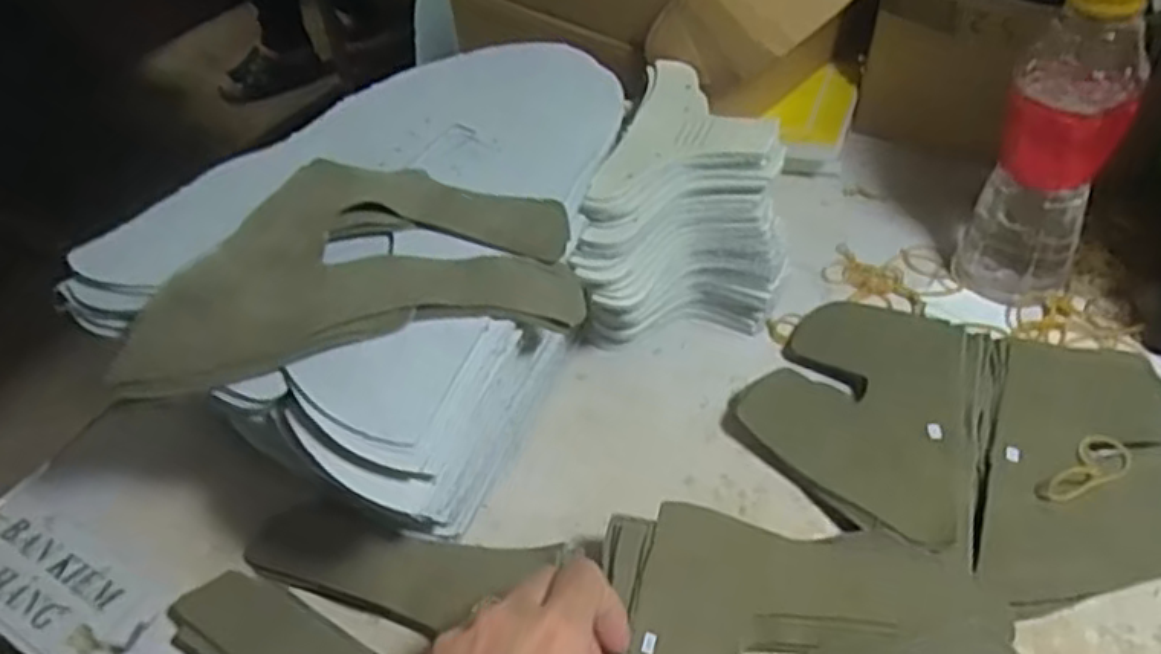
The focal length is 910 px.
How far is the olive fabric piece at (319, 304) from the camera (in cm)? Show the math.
Endpoints: (109, 369), (582, 285)
Actual span ≈ 21.6 cm
Span in the image = √((582 - 109)² + (369 - 285)²) = 480 px
Distance from the camera = focal length · actual span / span in the image = 910 · 21.6 / 480 = 41.0 cm
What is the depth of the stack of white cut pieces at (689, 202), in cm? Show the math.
Endpoints: (659, 60), (659, 326)
Actual span ≈ 14.5 cm
Span in the image = 326 - 60 = 266 px
Distance from the camera = focal length · actual span / span in the image = 910 · 14.5 / 266 = 49.6 cm
